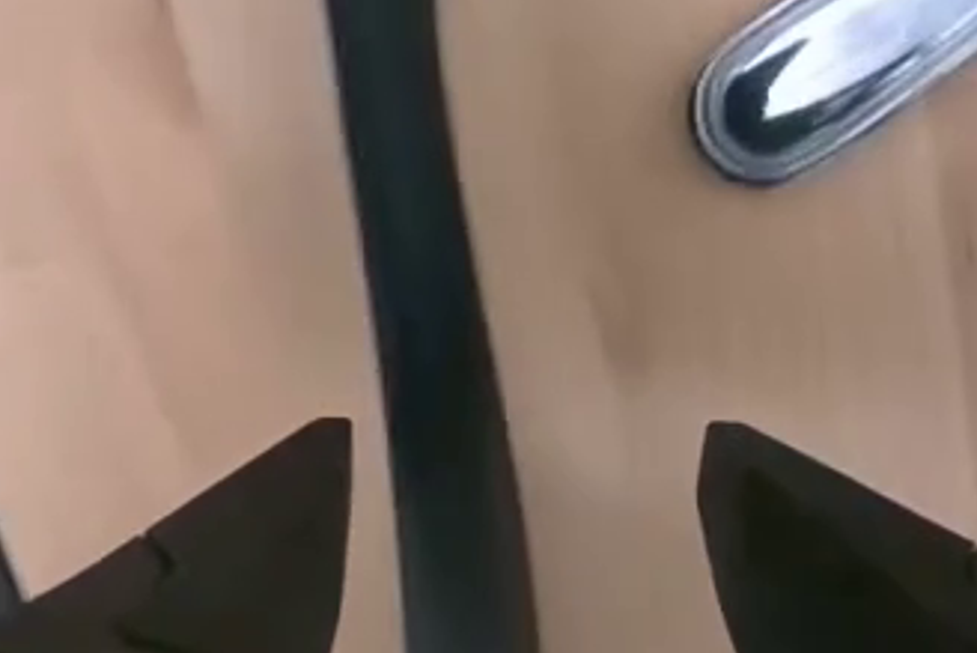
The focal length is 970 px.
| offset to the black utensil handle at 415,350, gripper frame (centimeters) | 1.5 to the left, then 0.5 up, then 2.0 forward |
